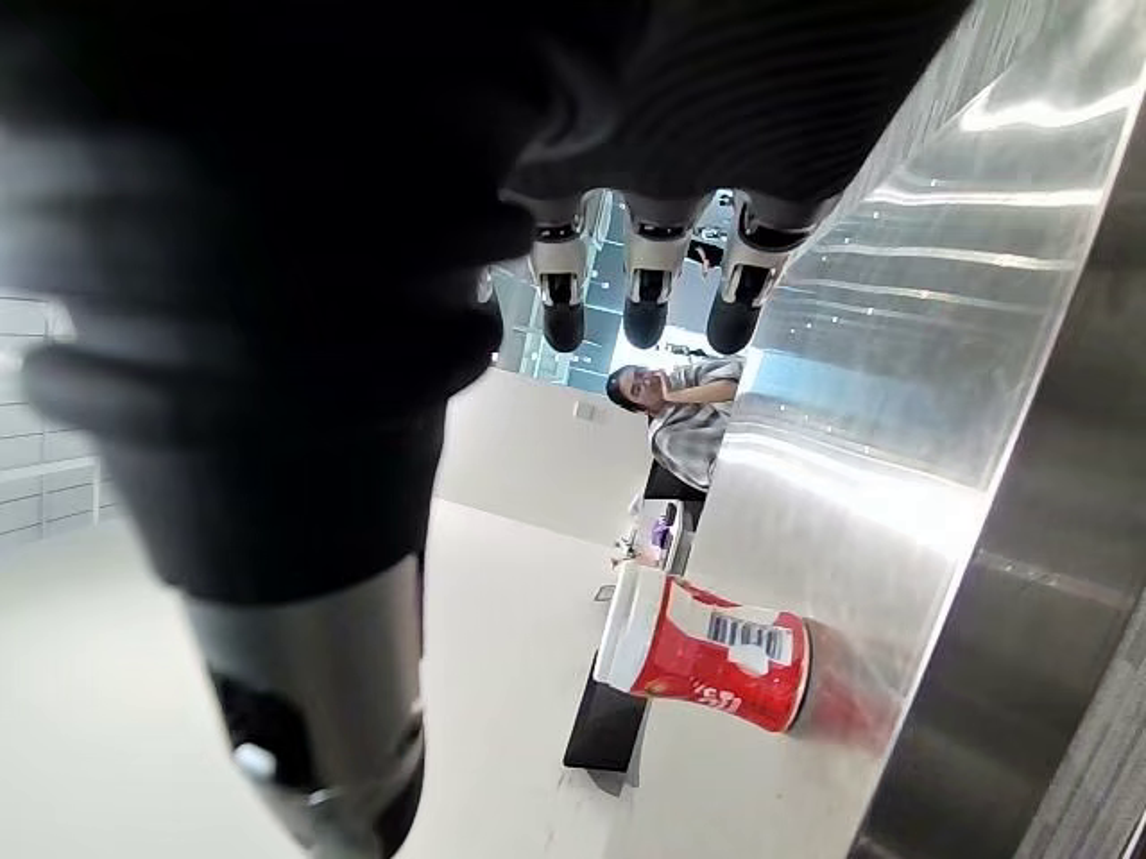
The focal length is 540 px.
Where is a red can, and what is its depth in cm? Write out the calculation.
Position in the image: (683, 643)
Endpoints: (608, 621), (806, 675)
Size in pixels = √((806 - 608)² + (675 - 621)²) = 205 px
Real size ≈ 9.1 cm
Depth = focal length · real size / size in pixels = 540 · 9.1 / 205 = 24.0 cm
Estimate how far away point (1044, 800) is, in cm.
12.1
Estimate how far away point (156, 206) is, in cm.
4.1
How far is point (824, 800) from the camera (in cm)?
20.7
